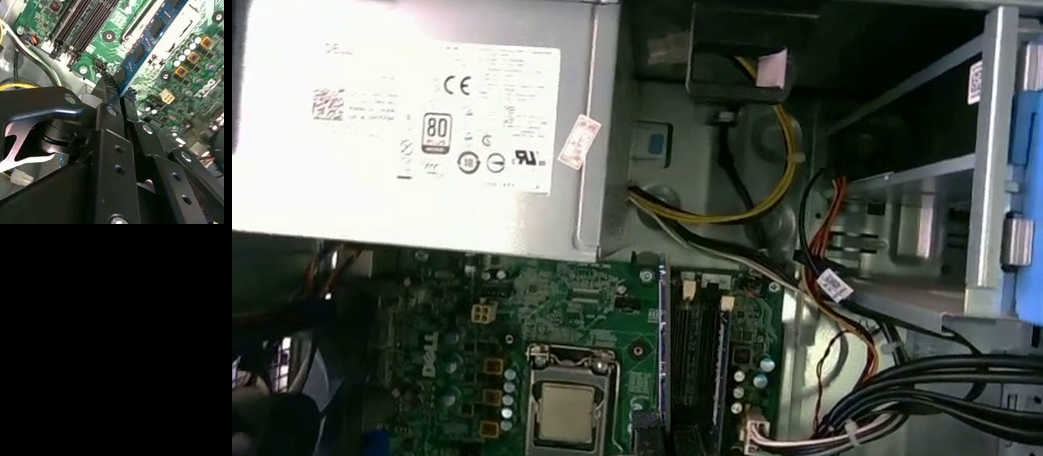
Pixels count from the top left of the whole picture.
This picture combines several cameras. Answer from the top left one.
pixel (x=25, y=141) range from camera = 106 mm
which farther pixel (x=191, y=13) or pixel (x=209, y=112) = pixel (x=209, y=112)
estimated depth of pixel (x=186, y=47) = 281 mm
pixel (x=41, y=190) depth from viewpoint = 70 mm
sensor-to-pixel (x=115, y=53) distance = 279 mm
pixel (x=42, y=35) distance to camera = 262 mm
pixel (x=25, y=141) ↔ pixel (x=41, y=190) distance = 39 mm
distance between pixel (x=186, y=47) and pixel (x=42, y=35) = 143 mm
